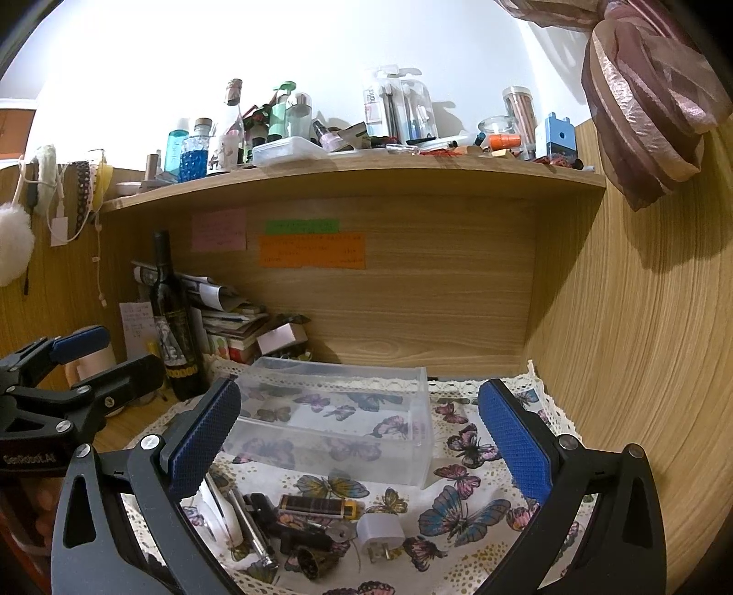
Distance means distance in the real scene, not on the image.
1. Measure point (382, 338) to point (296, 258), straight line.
8.7 inches.
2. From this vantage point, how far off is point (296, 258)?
20.5 inches.
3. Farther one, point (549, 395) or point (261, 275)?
Point (261, 275).
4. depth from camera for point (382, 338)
21.0 inches.
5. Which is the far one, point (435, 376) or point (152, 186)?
Point (435, 376).
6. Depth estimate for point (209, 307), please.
18.7 inches.
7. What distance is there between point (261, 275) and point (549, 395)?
22.2 inches.
